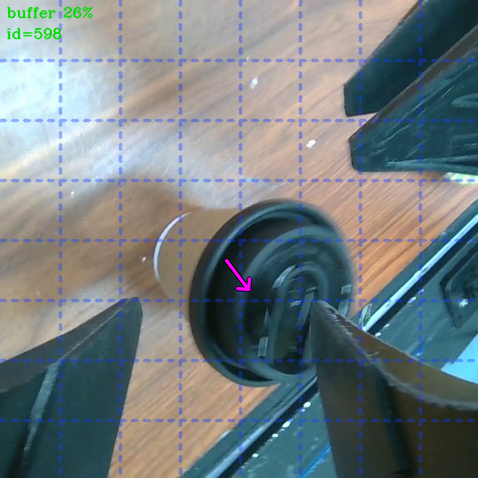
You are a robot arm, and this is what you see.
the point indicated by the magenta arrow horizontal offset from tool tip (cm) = 0.9 to the right
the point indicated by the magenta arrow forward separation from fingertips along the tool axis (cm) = 0.9
